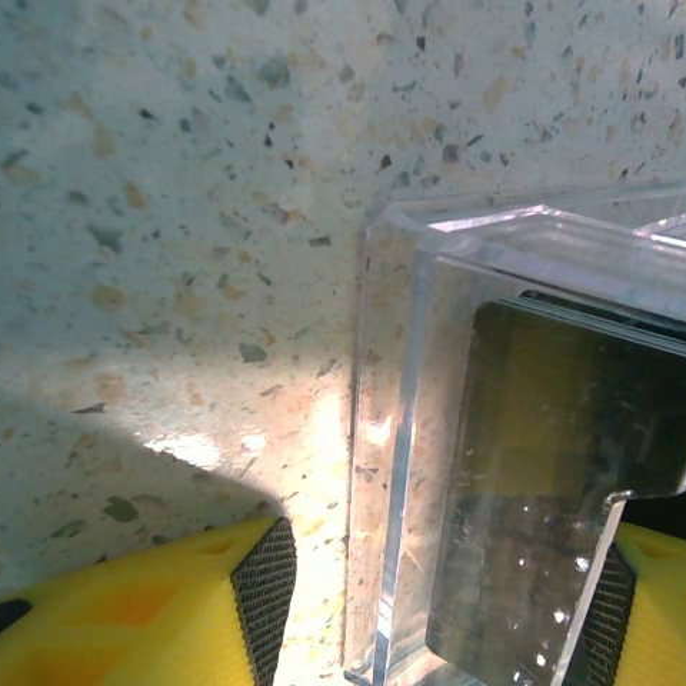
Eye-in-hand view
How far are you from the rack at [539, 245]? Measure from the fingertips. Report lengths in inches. 2.1 in
